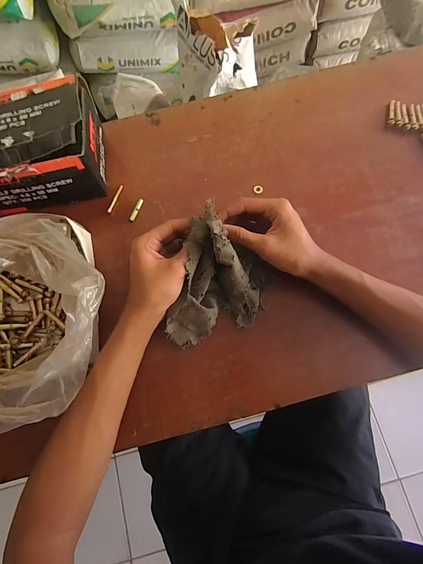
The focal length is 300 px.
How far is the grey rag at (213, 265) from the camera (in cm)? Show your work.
Edges: (214, 203), (179, 347)
True size ≈ 18.1 cm
Size in pixels = √((214 - 179)² + (347 - 203)²) = 148 px
Distance = focal length · true size / size in pixels = 300 · 18.1 / 148 = 36.7 cm
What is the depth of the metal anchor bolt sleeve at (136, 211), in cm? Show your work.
Edges: (141, 198), (130, 222)
True size ≈ 3.8 cm
Size in pixels = √((141 - 130)² + (222 - 198)²) = 26 px
Distance = focal length · true size / size in pixels = 300 · 3.8 / 26 = 43.8 cm
